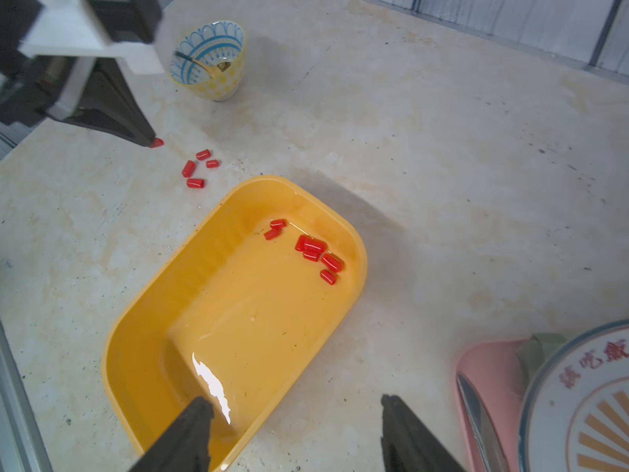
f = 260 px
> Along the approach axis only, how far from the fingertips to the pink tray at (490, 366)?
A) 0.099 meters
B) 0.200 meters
A)
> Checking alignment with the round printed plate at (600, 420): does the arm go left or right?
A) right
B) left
A)
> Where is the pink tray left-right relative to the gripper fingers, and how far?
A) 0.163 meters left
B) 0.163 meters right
B)
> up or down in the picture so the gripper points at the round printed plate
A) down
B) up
A)
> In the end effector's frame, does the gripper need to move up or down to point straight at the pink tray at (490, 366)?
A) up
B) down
B)
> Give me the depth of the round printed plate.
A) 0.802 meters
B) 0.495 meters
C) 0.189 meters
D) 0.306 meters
C)
